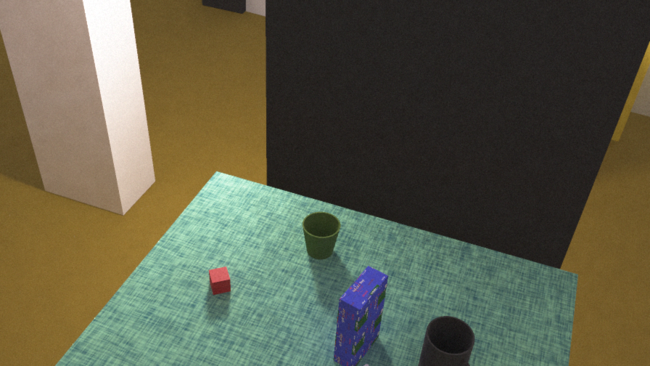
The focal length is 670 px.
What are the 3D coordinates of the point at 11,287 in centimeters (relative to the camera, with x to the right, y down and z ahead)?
(-110.8, 37.0, 235.9)

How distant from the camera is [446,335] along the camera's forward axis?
1223 millimetres

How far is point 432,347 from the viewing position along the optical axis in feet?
3.75

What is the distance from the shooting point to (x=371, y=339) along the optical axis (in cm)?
125.1

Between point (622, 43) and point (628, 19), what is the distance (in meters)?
0.06

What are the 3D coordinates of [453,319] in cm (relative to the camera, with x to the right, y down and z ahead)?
(22.9, 24.2, 119.1)

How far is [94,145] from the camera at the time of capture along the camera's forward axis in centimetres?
248.6

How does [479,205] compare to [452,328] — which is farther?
[479,205]

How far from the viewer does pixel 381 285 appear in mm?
1162

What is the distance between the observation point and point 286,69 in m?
1.79

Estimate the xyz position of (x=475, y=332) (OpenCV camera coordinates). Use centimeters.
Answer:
(29.5, 29.2, 130.8)

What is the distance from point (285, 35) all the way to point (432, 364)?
0.95m

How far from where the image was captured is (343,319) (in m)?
1.15

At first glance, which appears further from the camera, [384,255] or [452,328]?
[384,255]

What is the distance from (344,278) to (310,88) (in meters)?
0.61

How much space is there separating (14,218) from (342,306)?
1948 mm

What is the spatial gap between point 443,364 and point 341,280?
319 millimetres

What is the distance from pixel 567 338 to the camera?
1309 millimetres

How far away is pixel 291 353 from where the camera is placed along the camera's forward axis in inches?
49.14

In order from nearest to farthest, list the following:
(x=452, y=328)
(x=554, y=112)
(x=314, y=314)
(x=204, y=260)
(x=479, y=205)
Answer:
(x=452, y=328) < (x=314, y=314) < (x=204, y=260) < (x=554, y=112) < (x=479, y=205)

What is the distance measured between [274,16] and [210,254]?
65.3 cm

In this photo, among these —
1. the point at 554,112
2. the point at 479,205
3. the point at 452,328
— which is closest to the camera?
the point at 452,328
